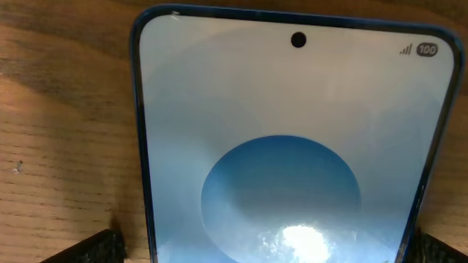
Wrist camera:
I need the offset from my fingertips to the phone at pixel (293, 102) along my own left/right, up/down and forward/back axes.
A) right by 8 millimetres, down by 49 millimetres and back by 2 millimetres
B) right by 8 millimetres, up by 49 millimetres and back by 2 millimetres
B
